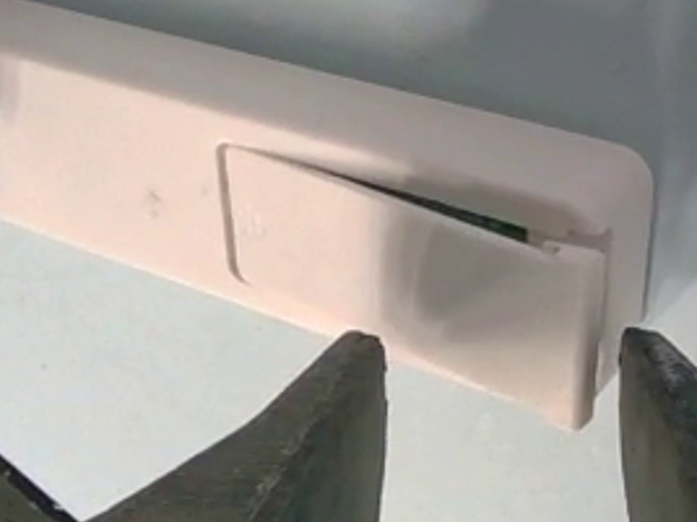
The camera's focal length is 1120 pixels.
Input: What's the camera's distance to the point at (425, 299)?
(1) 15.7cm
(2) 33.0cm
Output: (1) 15.7cm
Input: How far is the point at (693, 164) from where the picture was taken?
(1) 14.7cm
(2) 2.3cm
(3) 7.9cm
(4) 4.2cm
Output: (1) 14.7cm
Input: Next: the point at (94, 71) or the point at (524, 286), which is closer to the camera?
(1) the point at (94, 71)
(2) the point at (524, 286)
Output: (2) the point at (524, 286)
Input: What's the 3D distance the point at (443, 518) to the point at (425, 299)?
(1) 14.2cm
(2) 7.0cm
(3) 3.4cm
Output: (2) 7.0cm
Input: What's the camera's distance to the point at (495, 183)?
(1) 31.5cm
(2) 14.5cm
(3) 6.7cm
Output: (2) 14.5cm
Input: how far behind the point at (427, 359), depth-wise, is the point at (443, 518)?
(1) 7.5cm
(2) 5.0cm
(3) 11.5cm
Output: (2) 5.0cm
